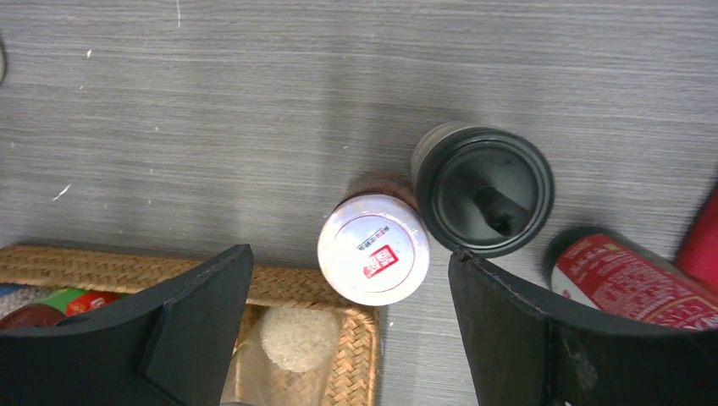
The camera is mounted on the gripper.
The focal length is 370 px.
In terms of distance to the camera, which is greater: the spot at (426, 375) or the spot at (514, 356)? spot at (426, 375)
I want to know how far the spot at (643, 215) is from the camera. [mm] A rough figure will do. Leave out the unit. 266
At what distance from the camera does the spot at (510, 44) appear in mm? A rough figure will do. Leave out the unit. 249
Is the spot at (619, 72) or the spot at (98, 52) the nearer one? spot at (619, 72)
Depth of the spot at (223, 44) from the viewer in mm? A rough figure will do. Leave out the unit. 272
